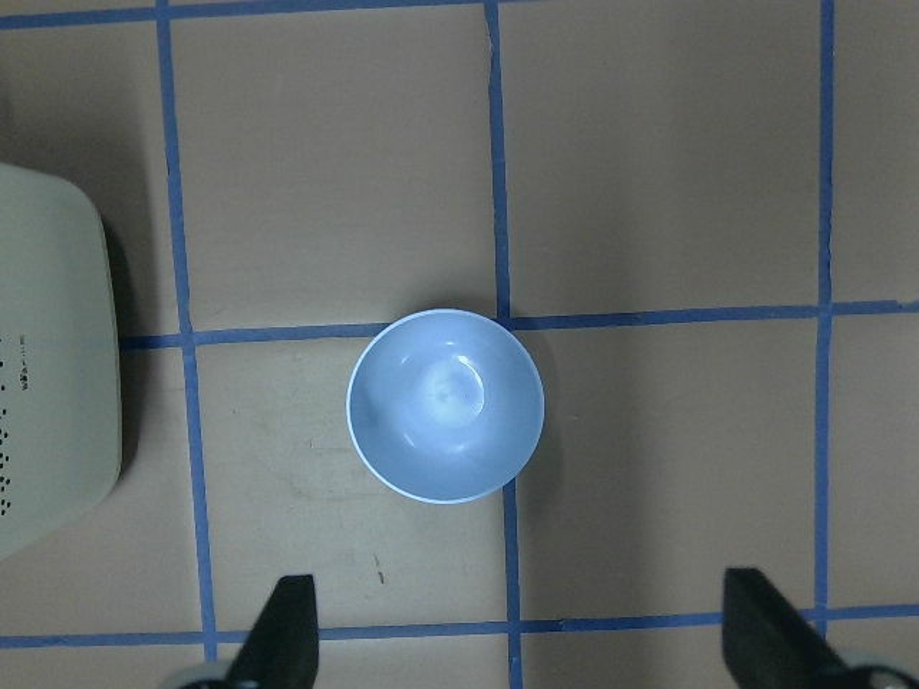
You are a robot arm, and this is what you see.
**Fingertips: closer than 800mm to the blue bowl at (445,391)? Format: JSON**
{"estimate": true}

